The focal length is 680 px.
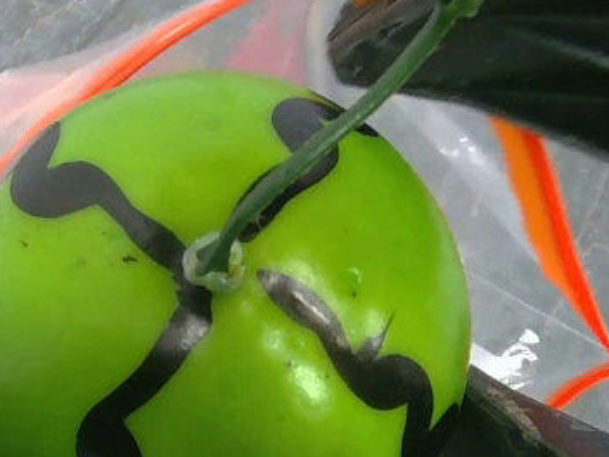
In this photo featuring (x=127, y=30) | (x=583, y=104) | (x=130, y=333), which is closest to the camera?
(x=130, y=333)

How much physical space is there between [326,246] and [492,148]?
1.418 ft

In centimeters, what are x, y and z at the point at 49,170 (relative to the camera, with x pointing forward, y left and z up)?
(8.3, 3.2, 0.7)

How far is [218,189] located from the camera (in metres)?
0.079

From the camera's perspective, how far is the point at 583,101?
0.127 m

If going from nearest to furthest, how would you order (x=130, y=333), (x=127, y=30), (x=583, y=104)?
(x=130, y=333), (x=583, y=104), (x=127, y=30)

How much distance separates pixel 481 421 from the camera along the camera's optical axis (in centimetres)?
10.5

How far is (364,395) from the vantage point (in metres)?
0.080

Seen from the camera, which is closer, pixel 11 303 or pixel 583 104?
pixel 11 303

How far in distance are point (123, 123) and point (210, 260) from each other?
0.025 metres

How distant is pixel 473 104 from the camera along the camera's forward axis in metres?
0.137

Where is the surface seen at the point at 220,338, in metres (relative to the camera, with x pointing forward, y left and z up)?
(0.074, 0.009, -0.012)

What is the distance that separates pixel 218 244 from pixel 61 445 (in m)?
0.031

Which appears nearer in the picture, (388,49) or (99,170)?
(99,170)

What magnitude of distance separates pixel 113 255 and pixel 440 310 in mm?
42

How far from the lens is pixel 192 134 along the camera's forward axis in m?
0.084

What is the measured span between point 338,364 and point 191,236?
0.022 m

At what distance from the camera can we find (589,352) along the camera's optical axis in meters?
0.441

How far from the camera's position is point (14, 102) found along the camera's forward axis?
1.249ft

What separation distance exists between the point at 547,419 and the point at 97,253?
6.7cm

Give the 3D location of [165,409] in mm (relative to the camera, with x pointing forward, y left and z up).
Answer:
(74, 16, -21)

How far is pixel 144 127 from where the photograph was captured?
0.085m

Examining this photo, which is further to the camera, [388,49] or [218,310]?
[388,49]
